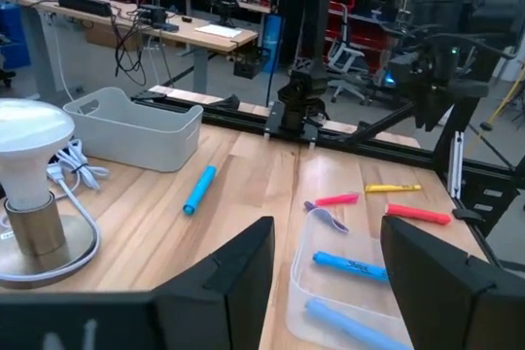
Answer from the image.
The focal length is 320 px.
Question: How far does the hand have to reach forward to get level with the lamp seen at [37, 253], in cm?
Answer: 19.3 centimetres ahead.

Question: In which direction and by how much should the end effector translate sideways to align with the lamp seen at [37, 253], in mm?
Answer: 299 millimetres left or so.

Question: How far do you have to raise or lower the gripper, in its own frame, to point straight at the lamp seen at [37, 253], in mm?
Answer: You'd move 137 millimetres down.

